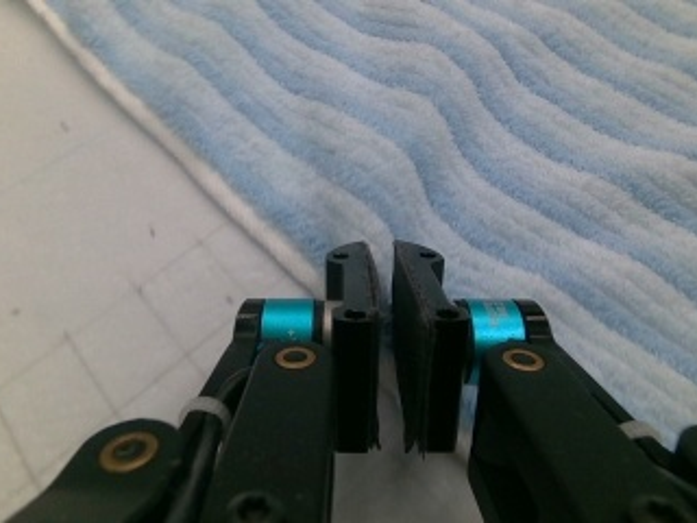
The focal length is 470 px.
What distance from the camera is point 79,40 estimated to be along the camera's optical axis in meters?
0.175

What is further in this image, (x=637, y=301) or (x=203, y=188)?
(x=203, y=188)

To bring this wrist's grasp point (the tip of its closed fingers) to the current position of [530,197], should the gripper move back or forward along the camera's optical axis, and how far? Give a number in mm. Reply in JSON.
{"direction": "forward", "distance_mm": 20}

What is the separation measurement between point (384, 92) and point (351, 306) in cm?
10.1

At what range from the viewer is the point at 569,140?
0.474 feet

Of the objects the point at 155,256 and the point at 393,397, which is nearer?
the point at 393,397

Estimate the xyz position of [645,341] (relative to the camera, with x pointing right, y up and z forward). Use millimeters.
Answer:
(69, -19, 112)

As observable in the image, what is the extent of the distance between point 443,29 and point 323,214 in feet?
0.303

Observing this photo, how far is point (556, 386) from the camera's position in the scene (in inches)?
2.55

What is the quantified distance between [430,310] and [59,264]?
0.340ft

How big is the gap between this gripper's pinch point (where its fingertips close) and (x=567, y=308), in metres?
0.047

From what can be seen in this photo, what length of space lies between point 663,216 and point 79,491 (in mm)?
144

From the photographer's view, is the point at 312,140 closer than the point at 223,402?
No

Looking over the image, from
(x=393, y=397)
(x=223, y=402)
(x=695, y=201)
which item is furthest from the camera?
(x=695, y=201)

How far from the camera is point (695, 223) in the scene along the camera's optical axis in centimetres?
12.9

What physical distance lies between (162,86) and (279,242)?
79mm

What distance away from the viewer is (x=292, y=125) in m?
0.150

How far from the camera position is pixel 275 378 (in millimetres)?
64

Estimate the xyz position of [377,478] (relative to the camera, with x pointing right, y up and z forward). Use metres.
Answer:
(0.006, -0.045, 0.097)

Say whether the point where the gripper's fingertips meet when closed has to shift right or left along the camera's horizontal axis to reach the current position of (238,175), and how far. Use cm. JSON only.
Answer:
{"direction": "left", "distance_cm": 3.9}

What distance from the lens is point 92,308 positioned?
0.388ft

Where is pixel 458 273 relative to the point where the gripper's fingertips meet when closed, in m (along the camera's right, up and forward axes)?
(0.022, 0.004, 0.008)

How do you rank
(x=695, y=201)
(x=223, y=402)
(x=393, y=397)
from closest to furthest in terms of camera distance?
1. (x=223, y=402)
2. (x=393, y=397)
3. (x=695, y=201)

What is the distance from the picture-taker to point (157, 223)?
5.18 inches

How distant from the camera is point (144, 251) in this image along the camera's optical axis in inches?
4.99

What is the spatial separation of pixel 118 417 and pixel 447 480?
73 millimetres

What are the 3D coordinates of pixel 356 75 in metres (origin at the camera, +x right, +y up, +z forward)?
(0.002, 0.064, 0.161)
